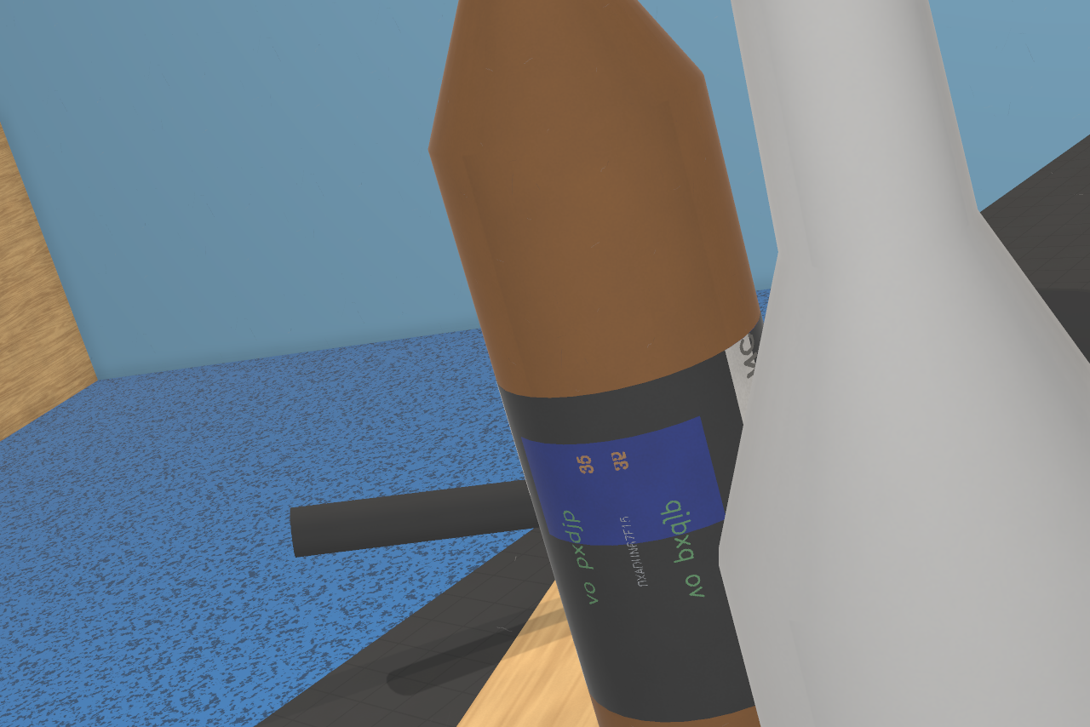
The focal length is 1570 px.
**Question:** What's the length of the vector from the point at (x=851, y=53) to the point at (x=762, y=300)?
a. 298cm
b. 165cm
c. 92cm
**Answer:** a

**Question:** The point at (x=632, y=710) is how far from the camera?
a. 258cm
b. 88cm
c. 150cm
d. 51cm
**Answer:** d

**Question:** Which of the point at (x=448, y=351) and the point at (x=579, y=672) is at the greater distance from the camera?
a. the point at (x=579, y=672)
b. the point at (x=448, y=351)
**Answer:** b

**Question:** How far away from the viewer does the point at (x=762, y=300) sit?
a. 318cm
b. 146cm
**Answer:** a

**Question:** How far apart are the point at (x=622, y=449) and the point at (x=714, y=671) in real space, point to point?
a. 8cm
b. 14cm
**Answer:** a

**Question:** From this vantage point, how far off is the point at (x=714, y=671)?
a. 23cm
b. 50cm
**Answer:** b

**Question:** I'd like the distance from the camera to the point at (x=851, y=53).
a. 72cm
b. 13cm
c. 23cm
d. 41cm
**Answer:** c

